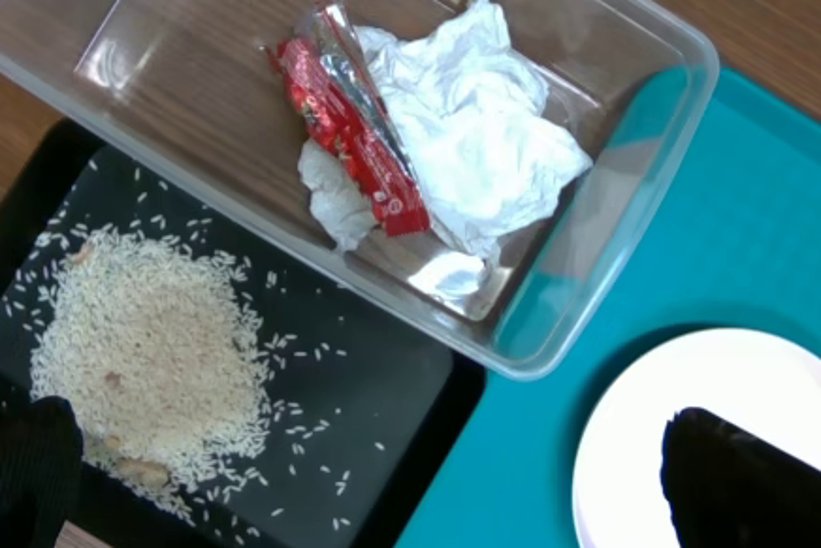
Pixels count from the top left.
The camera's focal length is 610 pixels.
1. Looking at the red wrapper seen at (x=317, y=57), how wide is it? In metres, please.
It measures about 0.04m.
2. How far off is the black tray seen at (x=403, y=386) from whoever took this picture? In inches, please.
14in.
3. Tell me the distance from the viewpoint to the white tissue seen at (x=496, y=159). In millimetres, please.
348mm or so.
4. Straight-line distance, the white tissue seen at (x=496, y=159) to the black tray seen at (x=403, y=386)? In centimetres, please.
Best guess: 14cm.
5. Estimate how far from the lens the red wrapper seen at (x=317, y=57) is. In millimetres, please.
That's 322mm.
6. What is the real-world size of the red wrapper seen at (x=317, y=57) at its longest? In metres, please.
My estimate is 0.12m.
